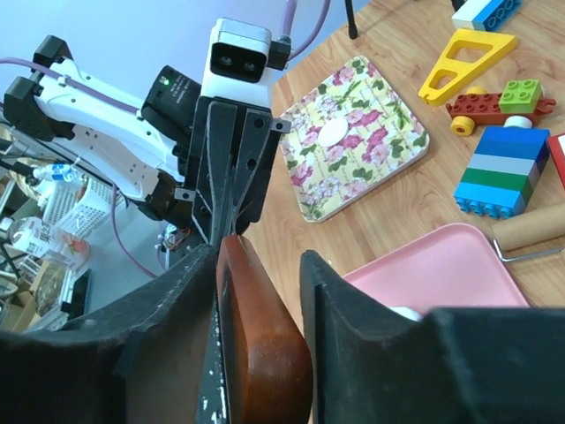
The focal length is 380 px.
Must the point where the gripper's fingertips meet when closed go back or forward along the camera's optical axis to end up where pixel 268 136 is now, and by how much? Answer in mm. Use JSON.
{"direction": "forward", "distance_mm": 153}

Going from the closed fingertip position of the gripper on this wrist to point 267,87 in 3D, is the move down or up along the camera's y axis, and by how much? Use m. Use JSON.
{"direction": "up", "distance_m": 0.119}

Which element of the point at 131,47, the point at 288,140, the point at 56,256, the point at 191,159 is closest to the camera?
the point at 191,159

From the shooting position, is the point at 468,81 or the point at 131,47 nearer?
the point at 468,81

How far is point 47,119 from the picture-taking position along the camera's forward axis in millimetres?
466

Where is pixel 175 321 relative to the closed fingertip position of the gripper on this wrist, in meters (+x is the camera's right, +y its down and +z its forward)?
(-0.016, 0.010, -0.056)

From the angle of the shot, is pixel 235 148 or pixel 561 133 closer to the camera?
pixel 235 148

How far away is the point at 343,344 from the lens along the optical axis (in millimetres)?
63

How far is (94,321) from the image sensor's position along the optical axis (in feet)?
0.26

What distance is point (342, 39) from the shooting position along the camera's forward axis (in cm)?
79.2

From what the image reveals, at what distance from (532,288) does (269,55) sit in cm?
32.7

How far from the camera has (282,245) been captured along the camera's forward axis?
61.1cm

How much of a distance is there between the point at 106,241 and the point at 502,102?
97.6 centimetres

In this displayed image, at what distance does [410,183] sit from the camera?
515 mm

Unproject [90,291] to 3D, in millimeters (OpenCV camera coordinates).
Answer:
(-490, 204, 948)

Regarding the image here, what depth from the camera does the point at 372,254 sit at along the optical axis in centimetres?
49.8

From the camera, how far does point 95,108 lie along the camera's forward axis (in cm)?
43.5

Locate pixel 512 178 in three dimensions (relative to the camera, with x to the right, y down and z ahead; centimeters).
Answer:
(24.0, -3.5, 40.0)

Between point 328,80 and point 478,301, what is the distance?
1.626 feet

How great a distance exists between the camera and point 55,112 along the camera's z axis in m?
0.45

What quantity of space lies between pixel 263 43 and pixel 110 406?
26.2 centimetres

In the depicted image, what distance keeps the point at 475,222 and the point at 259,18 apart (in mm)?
655

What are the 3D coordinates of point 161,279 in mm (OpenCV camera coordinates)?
(-35, 20, 110)

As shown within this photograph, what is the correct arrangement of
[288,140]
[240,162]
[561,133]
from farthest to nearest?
[288,140] → [561,133] → [240,162]

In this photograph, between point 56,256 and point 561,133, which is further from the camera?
point 56,256

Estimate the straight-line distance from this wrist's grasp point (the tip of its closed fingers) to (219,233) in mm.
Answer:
124

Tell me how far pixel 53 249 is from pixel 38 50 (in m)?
0.72
